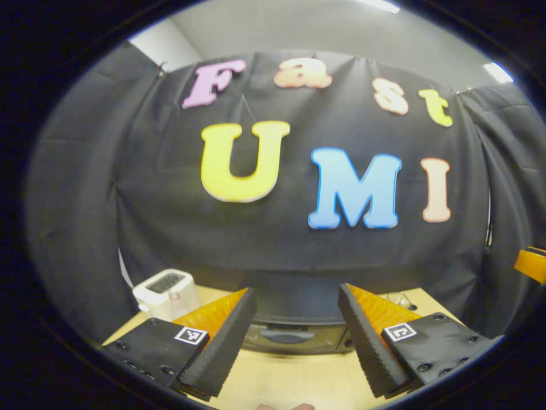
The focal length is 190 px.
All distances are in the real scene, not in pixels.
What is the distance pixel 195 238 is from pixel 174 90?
750 mm

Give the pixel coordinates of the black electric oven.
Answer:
(292,330)

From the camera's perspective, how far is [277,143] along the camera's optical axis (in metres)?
0.52

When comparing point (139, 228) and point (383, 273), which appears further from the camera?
point (139, 228)

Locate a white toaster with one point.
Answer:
[167, 293]

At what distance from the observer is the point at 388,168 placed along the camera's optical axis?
0.47 metres

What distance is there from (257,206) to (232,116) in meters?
0.36

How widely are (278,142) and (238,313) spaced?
518 mm

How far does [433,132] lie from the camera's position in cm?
41.3

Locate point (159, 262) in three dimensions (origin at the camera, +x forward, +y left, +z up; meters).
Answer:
(0.687, 0.536, -0.295)

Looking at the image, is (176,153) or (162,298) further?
(176,153)

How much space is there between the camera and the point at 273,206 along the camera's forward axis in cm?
55.0

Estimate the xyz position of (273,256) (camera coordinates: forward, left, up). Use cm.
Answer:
(57.3, 0.0, -19.1)

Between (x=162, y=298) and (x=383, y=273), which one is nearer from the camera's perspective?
(x=162, y=298)

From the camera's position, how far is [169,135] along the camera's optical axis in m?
0.59

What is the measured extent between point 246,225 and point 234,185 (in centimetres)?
14.8

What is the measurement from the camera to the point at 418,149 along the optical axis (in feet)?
1.46

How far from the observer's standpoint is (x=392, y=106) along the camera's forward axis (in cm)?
44.8

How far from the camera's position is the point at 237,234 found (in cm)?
58.3
